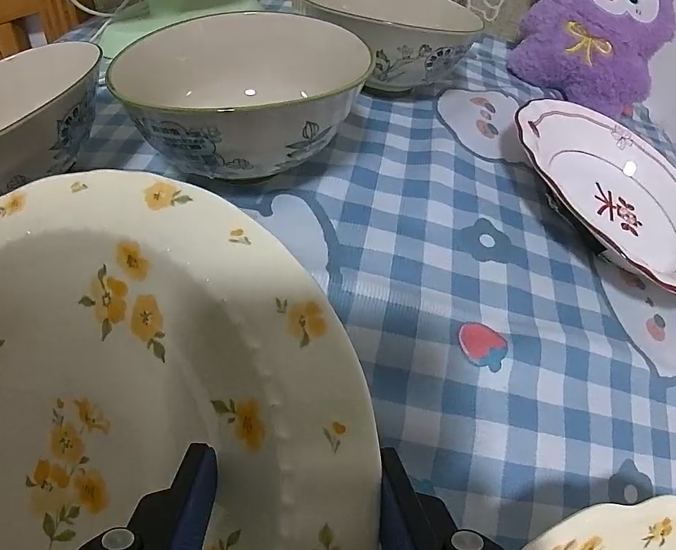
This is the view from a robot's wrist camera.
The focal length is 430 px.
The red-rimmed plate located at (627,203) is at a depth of 10.2 inches.
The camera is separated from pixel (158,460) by 4.6 inches.
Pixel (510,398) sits 6.5 inches from the camera.
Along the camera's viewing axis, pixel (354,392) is 4.4 inches out.
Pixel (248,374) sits 4.5 inches from the camera.
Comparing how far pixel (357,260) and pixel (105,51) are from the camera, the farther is pixel (105,51).
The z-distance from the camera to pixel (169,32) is 8.1 inches.
